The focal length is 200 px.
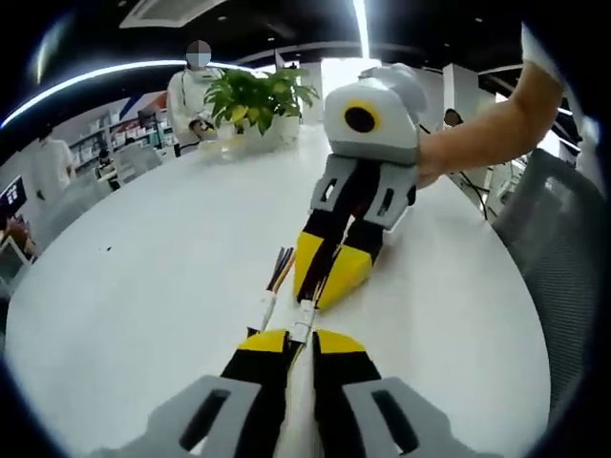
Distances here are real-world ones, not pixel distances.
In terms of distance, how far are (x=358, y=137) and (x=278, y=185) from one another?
0.23 m

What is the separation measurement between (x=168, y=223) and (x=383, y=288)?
1.020ft

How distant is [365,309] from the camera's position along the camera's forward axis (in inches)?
5.50

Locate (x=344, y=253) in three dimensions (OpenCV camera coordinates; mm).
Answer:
(29, 10, 137)

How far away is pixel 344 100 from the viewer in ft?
0.39

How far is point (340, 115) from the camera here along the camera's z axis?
0.13 metres

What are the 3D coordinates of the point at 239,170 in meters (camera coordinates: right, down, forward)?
(-0.157, -0.168, 0.462)

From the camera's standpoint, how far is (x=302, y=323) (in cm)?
12.7

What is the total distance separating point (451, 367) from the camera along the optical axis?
3.42 inches

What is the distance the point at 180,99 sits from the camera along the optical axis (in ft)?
3.00

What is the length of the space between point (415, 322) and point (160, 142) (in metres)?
4.66

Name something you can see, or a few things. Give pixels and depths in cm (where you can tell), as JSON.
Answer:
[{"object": "mesh chair", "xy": [558, 259]}, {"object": "small white connector", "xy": [303, 318], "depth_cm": 13.3}, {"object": "potted plant", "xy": [256, 94], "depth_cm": 47.6}]

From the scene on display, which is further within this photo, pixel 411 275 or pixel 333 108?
pixel 411 275

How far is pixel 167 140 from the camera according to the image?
3349mm

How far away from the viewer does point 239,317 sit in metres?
0.14

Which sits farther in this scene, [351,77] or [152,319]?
[351,77]

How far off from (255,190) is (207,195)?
0.322 ft

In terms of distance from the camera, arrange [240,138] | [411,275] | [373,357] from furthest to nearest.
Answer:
[240,138]
[411,275]
[373,357]
